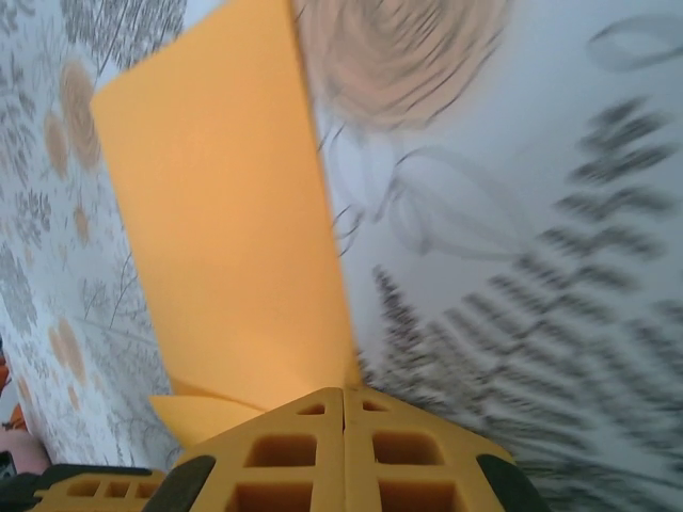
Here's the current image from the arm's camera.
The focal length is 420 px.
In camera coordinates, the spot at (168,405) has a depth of 17.1cm.
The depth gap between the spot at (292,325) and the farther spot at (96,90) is 4.5cm.
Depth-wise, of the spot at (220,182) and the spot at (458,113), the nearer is the spot at (458,113).
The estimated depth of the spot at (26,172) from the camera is 23.9cm.
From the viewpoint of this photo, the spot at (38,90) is 19.0cm away.
